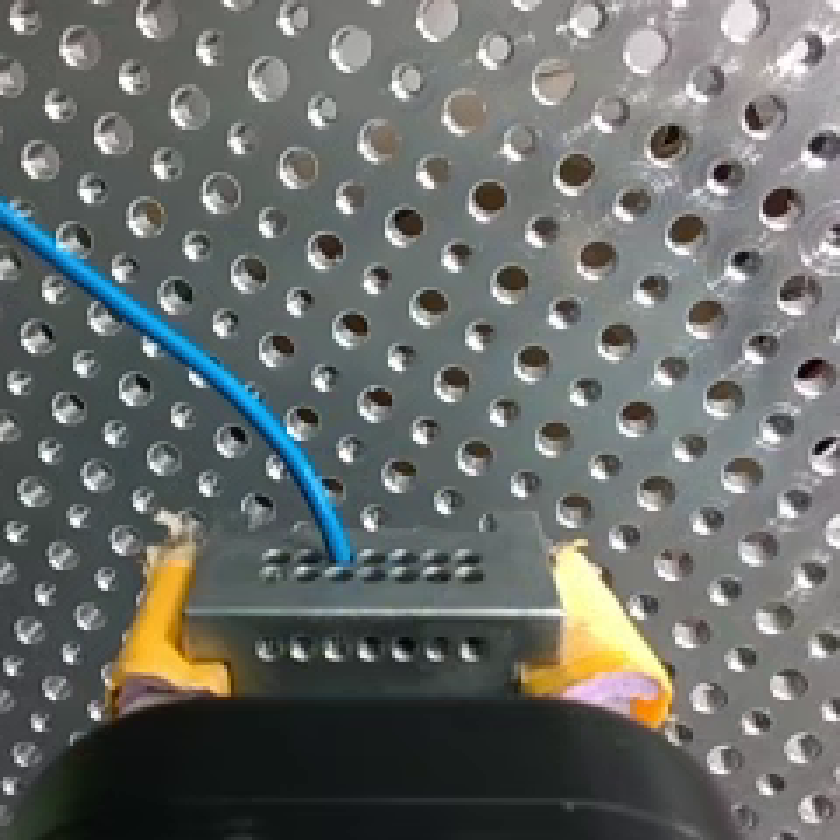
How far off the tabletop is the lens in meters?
The camera is at 0.247 metres.
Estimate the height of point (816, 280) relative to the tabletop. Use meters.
Its height is 0.000 metres.
